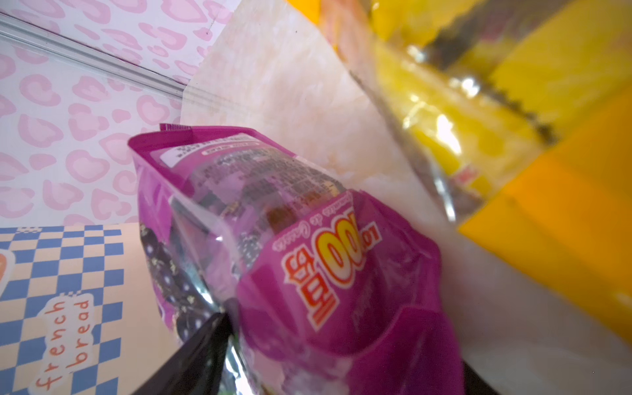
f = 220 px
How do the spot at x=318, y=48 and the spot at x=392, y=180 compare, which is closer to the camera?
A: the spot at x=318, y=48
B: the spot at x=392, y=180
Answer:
B
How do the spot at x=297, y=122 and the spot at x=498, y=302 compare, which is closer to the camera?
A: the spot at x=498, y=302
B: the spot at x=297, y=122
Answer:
A
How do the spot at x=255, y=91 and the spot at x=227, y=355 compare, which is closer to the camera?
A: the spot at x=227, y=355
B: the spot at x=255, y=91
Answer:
A
